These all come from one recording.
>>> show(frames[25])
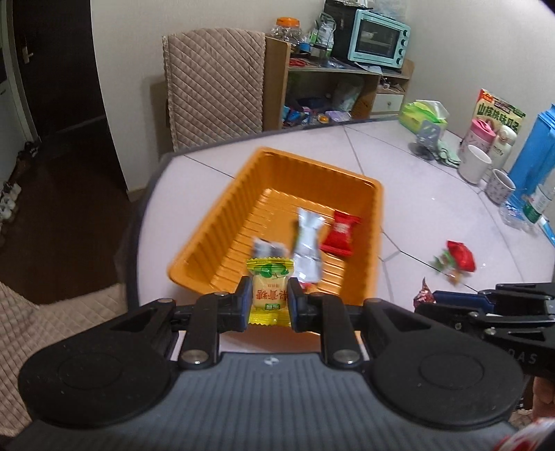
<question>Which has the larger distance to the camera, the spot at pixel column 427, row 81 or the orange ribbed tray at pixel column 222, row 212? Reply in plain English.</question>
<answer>For the spot at pixel column 427, row 81 versus the orange ribbed tray at pixel column 222, row 212, the deeper object is the spot at pixel column 427, row 81.</answer>
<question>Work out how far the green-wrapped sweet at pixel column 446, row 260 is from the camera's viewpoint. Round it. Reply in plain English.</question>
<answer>The green-wrapped sweet at pixel column 446, row 260 lies at roughly 36 cm from the camera.</answer>
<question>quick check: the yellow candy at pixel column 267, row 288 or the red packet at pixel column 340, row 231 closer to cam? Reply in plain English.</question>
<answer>Between the yellow candy at pixel column 267, row 288 and the red packet at pixel column 340, row 231, the one more in the foreground is the yellow candy.</answer>
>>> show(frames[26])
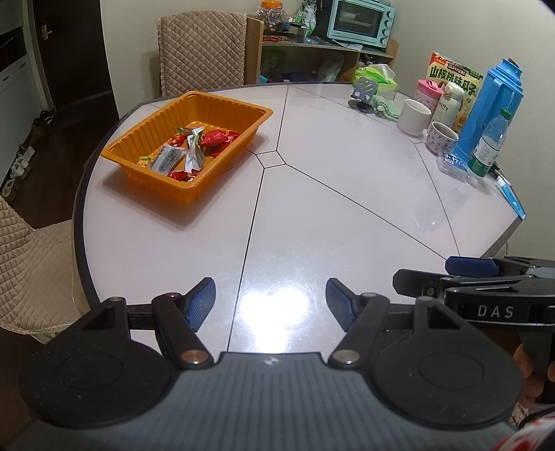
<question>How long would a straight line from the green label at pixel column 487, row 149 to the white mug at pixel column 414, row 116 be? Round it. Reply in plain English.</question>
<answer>The Euclidean distance from the green label at pixel column 487, row 149 to the white mug at pixel column 414, row 116 measures 22 cm.</answer>
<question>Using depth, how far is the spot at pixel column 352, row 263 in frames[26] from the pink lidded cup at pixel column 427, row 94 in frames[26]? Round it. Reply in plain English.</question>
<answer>The estimated distance from the pink lidded cup at pixel column 427, row 94 in frames[26] to the spot at pixel column 352, row 263 in frames[26] is 62 cm.</answer>
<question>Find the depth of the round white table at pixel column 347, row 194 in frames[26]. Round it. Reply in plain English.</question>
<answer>Seen from the camera, the round white table at pixel column 347, row 194 in frames[26] lies at a depth of 45 cm.</answer>
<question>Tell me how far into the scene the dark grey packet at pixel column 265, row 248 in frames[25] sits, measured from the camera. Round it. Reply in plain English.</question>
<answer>The range from the camera to the dark grey packet at pixel column 265, row 248 in frames[25] is 33 cm.</answer>
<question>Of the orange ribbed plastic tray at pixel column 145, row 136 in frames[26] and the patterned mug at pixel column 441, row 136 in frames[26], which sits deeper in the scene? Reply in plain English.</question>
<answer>Comparing the patterned mug at pixel column 441, row 136 in frames[26] and the orange ribbed plastic tray at pixel column 145, row 136 in frames[26], the more distant object is the patterned mug.</answer>
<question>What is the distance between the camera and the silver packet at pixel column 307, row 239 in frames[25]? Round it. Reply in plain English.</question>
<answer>Along the camera's viewing axis, the silver packet at pixel column 307, row 239 in frames[25] is 35 cm out.</answer>
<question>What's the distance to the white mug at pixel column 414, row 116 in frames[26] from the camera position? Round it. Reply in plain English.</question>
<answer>The white mug at pixel column 414, row 116 in frames[26] appears at a camera distance of 59 cm.</answer>
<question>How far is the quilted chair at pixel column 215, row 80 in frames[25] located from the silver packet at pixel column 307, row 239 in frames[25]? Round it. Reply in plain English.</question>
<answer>The estimated distance from the silver packet at pixel column 307, row 239 in frames[25] to the quilted chair at pixel column 215, row 80 in frames[25] is 90 cm.</answer>
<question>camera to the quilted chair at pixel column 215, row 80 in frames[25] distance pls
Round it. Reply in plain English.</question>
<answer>Measured from the camera, the quilted chair at pixel column 215, row 80 in frames[25] is 95 cm away.</answer>
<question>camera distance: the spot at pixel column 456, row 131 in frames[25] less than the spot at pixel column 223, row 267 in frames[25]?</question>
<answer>No.</answer>
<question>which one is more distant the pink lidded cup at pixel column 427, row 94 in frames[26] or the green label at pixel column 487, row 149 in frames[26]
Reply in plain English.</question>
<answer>In terms of distance to the camera, between the pink lidded cup at pixel column 427, row 94 in frames[26] and the green label at pixel column 487, row 149 in frames[26] the larger belongs to the pink lidded cup.</answer>
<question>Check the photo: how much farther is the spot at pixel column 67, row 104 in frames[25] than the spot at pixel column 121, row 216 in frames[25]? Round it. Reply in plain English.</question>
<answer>The range offset of the spot at pixel column 67, row 104 in frames[25] beyond the spot at pixel column 121, row 216 in frames[25] is 45 cm.</answer>
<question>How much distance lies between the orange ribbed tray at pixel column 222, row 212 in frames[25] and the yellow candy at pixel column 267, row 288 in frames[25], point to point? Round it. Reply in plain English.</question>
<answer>From the orange ribbed tray at pixel column 222, row 212 in frames[25] to the yellow candy at pixel column 267, row 288 in frames[25] it is 19 cm.</answer>
